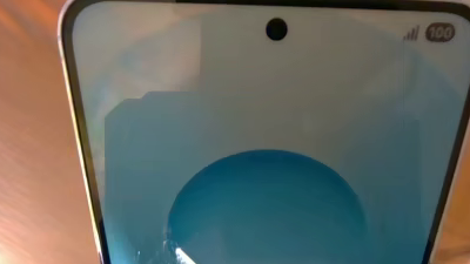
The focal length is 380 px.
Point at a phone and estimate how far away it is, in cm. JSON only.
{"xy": [274, 102], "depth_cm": 6.7}
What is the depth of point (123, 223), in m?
0.077
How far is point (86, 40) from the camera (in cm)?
6.3
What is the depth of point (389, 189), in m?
0.075
